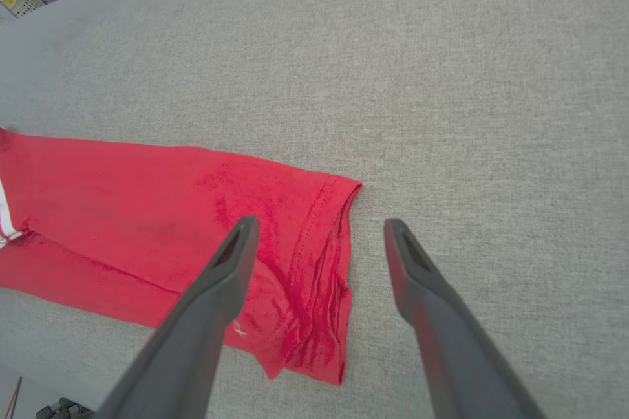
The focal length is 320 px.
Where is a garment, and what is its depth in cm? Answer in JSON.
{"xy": [86, 222], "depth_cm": 26.0}
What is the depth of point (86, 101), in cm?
32.6
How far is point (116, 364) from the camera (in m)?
0.243
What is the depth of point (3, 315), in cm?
30.5
